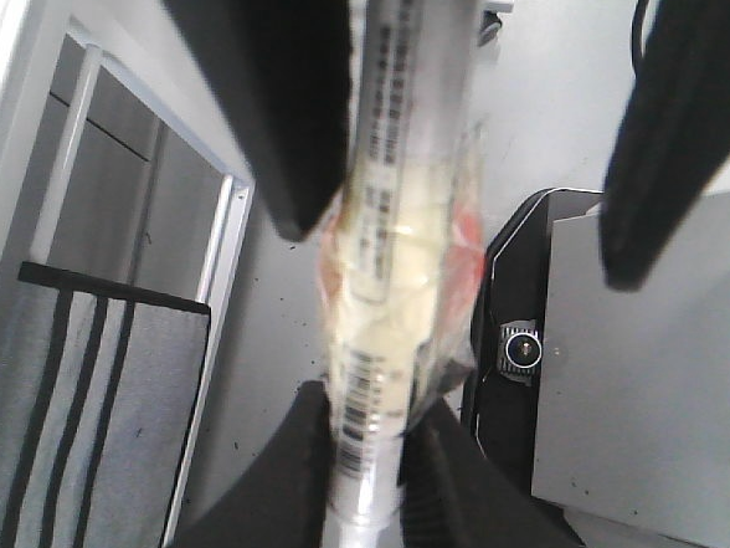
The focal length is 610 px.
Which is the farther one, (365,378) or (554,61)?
(554,61)

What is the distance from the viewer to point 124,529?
0.51m

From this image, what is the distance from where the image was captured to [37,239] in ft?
1.17

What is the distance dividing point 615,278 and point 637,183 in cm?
1.5

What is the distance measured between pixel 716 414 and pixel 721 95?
519 millimetres

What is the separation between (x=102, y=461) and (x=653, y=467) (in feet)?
1.53

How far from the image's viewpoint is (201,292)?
2.024 ft

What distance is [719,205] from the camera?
0.54 m

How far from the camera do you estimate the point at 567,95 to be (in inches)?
41.91

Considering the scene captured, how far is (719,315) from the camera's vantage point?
0.51 metres

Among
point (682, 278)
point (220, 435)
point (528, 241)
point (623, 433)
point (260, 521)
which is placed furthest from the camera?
point (220, 435)

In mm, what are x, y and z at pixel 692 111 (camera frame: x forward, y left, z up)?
(59, -32, 16)

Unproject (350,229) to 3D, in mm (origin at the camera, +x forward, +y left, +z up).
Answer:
(86, 2, 6)

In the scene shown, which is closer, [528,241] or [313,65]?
[313,65]

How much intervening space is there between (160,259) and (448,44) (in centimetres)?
107.5

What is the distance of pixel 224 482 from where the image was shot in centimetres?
101.3

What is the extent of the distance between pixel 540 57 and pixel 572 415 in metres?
0.66

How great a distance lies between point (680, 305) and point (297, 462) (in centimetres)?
56.4

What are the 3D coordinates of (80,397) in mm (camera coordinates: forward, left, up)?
(410, 187, -80)

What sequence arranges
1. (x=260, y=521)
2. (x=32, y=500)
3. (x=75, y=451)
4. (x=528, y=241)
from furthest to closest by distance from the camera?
(x=528, y=241) → (x=75, y=451) → (x=32, y=500) → (x=260, y=521)

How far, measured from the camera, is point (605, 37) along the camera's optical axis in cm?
107.5

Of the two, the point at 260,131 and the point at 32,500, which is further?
the point at 32,500

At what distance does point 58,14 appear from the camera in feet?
1.02
